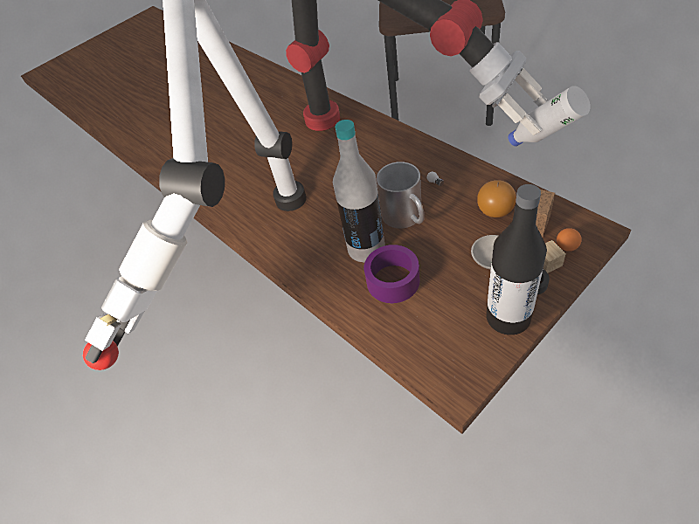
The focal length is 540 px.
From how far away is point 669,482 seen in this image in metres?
1.291

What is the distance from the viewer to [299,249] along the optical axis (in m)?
1.105

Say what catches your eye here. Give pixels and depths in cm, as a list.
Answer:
- bottle [554,115]: 96.2 cm
- ball [569,239]: 97.7 cm

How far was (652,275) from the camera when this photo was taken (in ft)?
5.425

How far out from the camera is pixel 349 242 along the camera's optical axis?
1028 mm

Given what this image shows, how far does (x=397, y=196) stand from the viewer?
103.0cm

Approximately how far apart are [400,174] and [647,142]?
1390mm

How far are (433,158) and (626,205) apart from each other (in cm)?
97.9

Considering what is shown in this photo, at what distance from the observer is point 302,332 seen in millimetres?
1702

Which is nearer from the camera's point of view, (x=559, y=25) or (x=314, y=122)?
(x=314, y=122)

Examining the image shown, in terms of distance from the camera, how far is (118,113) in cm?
152.0

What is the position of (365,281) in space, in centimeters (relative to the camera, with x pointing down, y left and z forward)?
(3.8, -3.1, 102.9)

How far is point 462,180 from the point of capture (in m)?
1.163

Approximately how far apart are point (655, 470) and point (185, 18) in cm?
140.6

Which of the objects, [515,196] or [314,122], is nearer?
[515,196]

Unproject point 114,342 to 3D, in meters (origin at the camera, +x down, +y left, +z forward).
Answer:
(0.107, 0.311, 0.713)

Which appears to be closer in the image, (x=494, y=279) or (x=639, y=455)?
(x=494, y=279)

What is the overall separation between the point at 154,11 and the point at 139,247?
1.584 m
